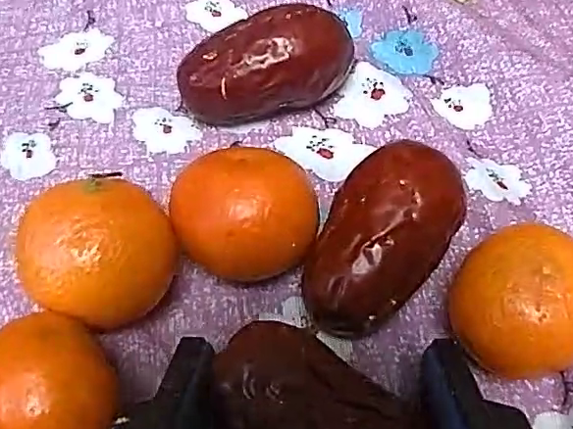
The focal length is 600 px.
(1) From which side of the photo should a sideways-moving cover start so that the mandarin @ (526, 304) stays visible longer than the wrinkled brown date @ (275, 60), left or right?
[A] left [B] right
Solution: [A] left
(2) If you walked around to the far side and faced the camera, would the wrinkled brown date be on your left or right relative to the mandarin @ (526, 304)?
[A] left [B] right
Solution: [B] right
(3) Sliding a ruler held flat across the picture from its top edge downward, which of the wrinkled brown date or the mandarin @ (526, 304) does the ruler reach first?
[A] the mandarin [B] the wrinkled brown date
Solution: [B] the wrinkled brown date
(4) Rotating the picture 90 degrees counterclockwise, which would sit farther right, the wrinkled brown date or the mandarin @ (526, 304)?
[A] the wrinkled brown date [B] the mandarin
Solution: [B] the mandarin
